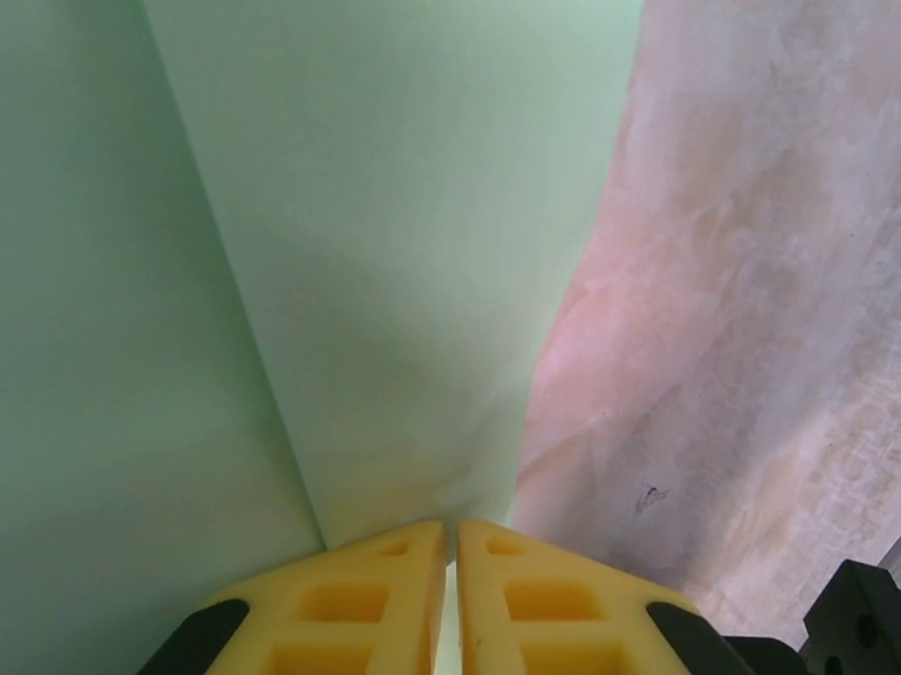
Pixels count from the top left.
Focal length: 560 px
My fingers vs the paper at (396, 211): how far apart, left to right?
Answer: Left 0.6 centimetres
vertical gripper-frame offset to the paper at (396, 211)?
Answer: Up 5.6 centimetres
